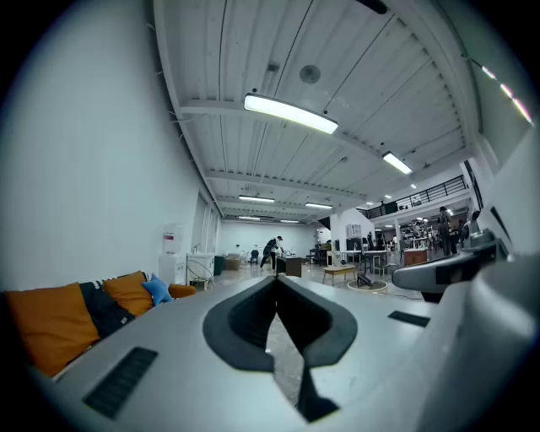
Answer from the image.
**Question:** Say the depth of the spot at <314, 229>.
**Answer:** approx. 19 feet

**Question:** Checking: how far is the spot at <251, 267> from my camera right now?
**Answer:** approx. 17 feet

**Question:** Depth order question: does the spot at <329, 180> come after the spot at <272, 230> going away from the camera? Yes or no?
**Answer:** no

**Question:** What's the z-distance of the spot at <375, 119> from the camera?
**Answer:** approx. 5 feet

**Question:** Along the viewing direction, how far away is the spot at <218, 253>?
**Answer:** approx. 16 feet

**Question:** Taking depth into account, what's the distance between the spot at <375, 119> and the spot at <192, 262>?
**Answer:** approx. 14 feet

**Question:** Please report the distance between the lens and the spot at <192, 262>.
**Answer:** approx. 8 feet

